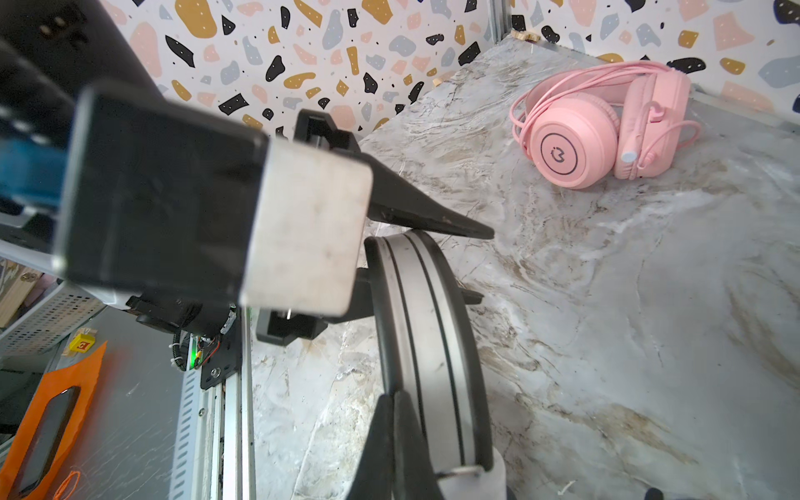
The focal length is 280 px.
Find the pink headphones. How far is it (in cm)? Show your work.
Pixel: (571, 127)
Edge pixels: (596, 67), (612, 167)
Apparent size = √((612 - 596)² + (167 - 67)²) = 101 px
Actual size ≈ 11.9 cm
Distance from the camera = focal length · actual size / apparent size = 280 · 11.9 / 101 = 33.0 cm
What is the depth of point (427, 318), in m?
0.107
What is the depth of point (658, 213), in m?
0.311
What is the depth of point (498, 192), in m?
0.409
